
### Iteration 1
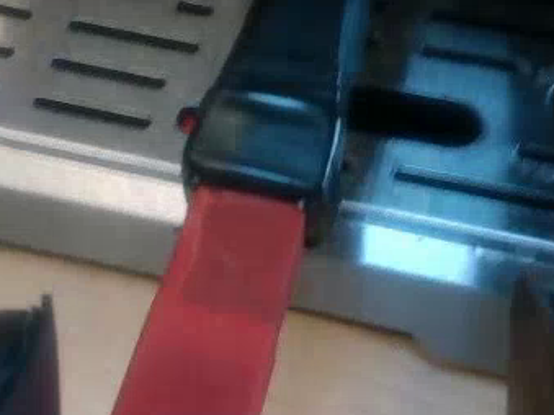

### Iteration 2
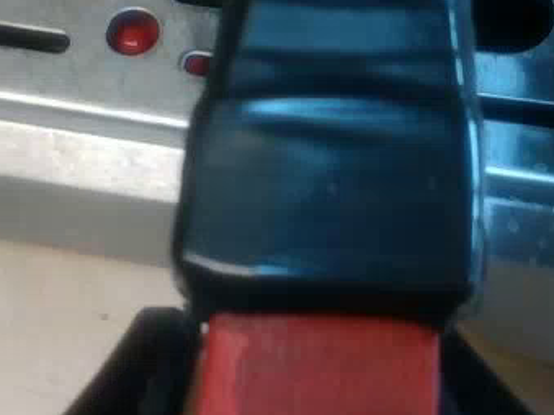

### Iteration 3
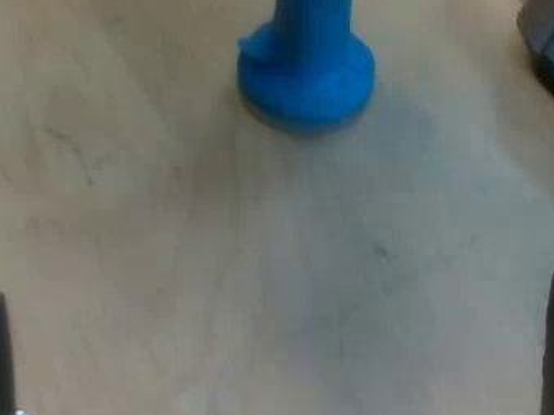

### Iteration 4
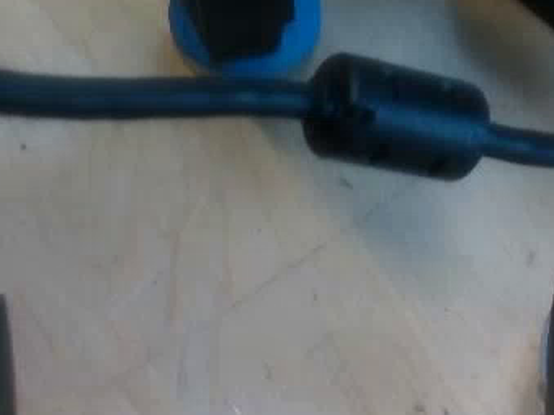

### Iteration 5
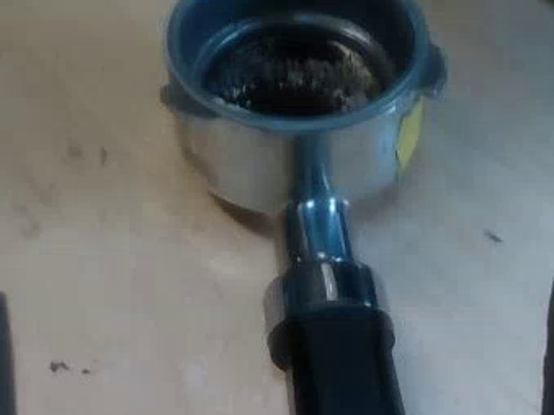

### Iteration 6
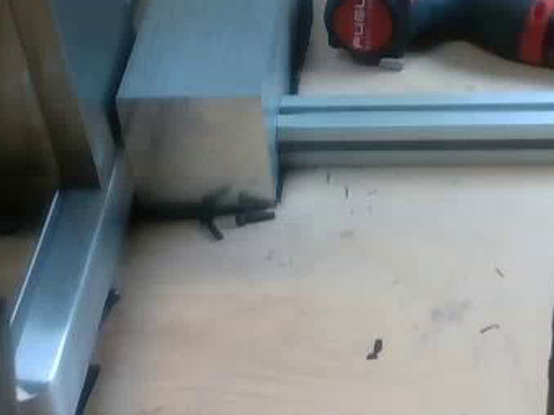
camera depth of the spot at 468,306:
499mm
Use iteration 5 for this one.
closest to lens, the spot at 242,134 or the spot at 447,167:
the spot at 242,134
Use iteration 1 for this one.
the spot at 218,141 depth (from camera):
172mm
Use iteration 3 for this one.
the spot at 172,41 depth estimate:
378mm
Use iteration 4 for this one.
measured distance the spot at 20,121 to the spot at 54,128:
11mm
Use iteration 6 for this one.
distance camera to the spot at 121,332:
508mm
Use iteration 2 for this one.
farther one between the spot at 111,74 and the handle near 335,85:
the spot at 111,74
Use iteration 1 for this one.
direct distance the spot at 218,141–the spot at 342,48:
31mm
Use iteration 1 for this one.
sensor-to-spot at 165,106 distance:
300mm
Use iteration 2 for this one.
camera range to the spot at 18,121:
200mm
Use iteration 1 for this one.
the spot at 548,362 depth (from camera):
108mm
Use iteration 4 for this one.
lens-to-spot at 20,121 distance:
314mm
